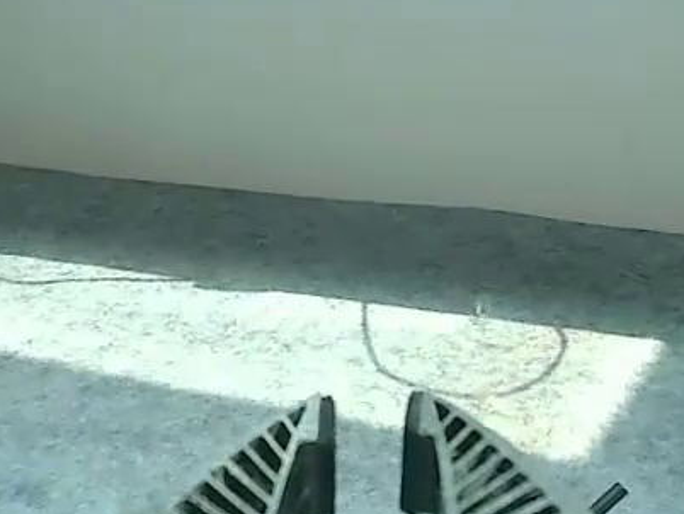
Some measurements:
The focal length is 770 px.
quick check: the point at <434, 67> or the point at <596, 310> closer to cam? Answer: point at <596, 310>
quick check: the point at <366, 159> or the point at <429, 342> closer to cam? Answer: point at <429, 342>
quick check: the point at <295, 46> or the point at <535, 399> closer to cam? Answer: point at <535, 399>
